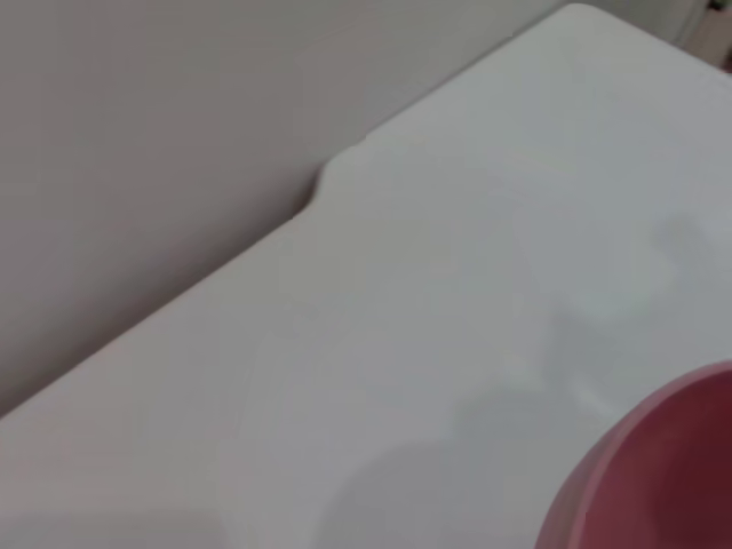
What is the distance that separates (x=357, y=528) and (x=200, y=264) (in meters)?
0.203

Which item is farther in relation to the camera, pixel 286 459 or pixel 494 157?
pixel 494 157

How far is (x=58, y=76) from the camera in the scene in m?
0.287

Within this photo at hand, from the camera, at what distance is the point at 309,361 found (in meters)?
0.388

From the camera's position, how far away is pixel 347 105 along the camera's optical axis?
48.3cm

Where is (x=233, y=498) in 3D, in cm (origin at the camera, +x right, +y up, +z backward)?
(-5.9, -10.5, -33.2)

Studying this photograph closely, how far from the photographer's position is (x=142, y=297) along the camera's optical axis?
0.423 meters

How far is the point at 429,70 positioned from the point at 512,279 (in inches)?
7.87

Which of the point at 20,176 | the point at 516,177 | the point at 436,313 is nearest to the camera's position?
the point at 20,176

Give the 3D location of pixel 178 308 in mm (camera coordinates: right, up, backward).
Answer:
(-103, -18, -403)

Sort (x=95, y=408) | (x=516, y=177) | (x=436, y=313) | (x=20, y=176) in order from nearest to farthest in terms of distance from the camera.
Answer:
(x=20, y=176) < (x=95, y=408) < (x=436, y=313) < (x=516, y=177)

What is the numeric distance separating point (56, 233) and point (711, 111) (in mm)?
543

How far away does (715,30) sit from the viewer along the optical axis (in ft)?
6.657

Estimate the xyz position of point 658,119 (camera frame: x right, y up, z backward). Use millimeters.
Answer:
(252, 133, -593)

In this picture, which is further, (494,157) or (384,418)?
(494,157)

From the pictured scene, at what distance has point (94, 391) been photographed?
0.361 meters

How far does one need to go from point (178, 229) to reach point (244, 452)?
0.464ft

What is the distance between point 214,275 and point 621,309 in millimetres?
256

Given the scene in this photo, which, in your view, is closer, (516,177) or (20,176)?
(20,176)

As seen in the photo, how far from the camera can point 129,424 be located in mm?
351

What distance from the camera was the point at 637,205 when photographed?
515 mm

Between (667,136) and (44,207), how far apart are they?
48.0cm

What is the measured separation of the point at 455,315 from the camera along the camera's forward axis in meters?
0.424
